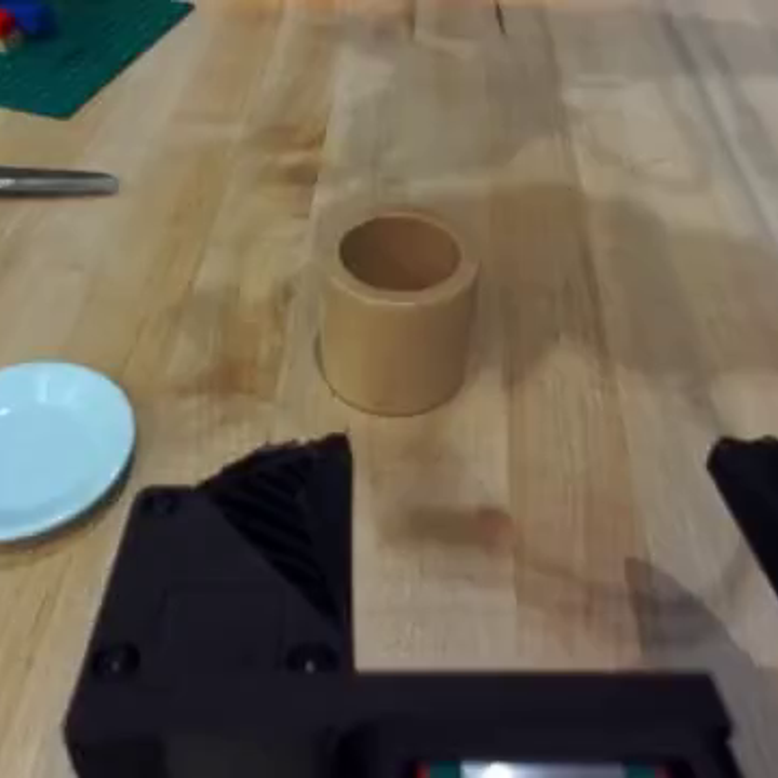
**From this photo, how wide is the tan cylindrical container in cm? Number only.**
5.4

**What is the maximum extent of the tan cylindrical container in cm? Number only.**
7.8

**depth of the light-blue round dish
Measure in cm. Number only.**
28.5

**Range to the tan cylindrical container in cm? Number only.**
26.5

